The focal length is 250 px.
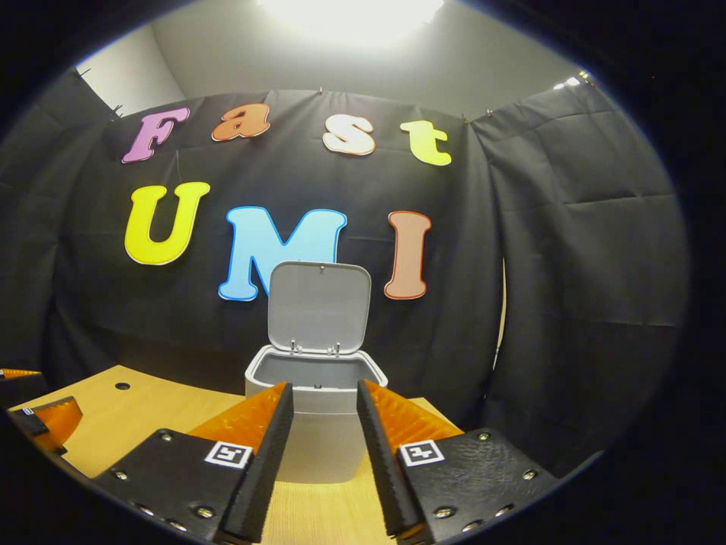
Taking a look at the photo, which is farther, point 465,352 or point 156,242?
point 465,352

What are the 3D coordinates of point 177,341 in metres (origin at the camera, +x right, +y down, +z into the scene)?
(-0.553, 0.237, 0.545)

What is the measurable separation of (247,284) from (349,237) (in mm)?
320

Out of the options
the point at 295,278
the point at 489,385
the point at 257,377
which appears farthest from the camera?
the point at 489,385

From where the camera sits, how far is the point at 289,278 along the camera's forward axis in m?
0.411

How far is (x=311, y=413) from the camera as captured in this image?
24.8cm

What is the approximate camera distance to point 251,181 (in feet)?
2.025

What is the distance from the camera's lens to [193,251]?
56.1 cm

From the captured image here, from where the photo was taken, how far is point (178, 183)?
1.804 feet

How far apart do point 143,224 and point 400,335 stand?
91.8 centimetres

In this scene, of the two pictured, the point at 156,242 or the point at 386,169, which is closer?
the point at 156,242

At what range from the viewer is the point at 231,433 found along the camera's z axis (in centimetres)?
7.0

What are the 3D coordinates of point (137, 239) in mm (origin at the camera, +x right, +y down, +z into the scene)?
(-682, -127, 494)

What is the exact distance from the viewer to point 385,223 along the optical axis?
2.314 feet

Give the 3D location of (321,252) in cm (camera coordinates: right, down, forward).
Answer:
(-11.2, -6.1, 63.9)

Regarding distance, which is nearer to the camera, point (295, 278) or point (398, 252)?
point (295, 278)

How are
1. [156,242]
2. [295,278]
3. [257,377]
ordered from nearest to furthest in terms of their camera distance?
1. [257,377]
2. [295,278]
3. [156,242]

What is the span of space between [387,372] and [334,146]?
85.6cm

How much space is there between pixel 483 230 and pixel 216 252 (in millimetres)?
848

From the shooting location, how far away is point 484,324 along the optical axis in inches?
28.59

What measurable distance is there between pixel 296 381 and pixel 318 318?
0.156m

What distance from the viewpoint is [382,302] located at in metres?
0.712

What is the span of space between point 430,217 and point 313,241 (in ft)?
1.276
